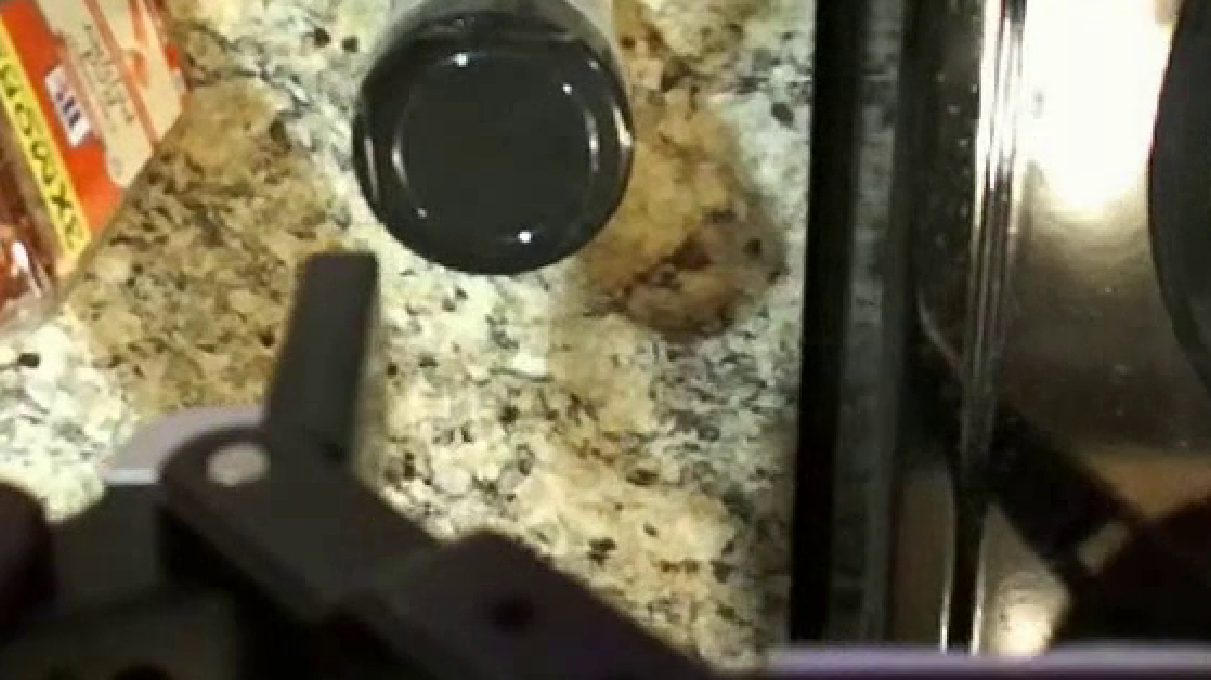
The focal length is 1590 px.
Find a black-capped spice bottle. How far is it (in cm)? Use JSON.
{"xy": [490, 111], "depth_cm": 24.1}
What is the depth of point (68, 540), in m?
0.113
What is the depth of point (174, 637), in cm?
11.3
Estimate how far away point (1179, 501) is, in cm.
32.8
